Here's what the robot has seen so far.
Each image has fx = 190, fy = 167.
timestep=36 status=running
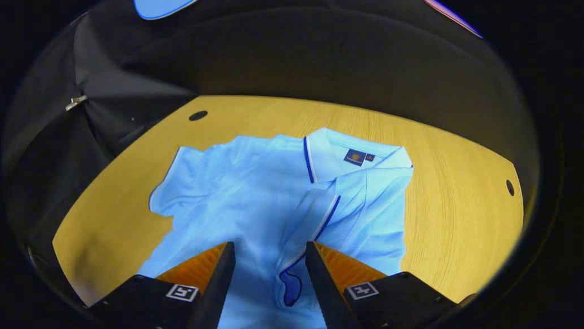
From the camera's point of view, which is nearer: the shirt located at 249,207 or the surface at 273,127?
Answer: The shirt located at 249,207.
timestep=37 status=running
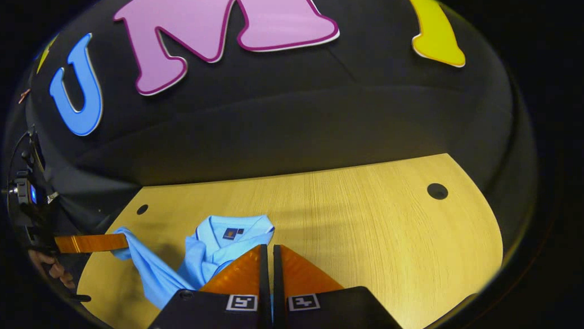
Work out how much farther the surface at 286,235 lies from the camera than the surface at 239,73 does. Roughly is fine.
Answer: 0.04 m.
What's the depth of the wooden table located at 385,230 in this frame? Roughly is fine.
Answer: 0.27 m.
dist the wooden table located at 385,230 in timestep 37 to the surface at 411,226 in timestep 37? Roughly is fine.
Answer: 0.05 m.
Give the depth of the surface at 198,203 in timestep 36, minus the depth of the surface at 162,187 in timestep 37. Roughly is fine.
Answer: -0.30 m.
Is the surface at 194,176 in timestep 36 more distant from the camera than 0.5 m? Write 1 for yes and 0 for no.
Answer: 0
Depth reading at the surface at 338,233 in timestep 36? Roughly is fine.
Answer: 0.18 m.
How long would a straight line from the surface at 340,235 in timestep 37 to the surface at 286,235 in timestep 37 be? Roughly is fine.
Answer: 0.10 m.
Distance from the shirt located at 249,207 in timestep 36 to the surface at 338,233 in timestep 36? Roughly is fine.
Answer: 0.11 m.
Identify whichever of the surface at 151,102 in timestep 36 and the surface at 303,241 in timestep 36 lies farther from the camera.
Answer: The surface at 151,102 in timestep 36.
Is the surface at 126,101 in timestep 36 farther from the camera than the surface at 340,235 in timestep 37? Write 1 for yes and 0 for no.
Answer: 1
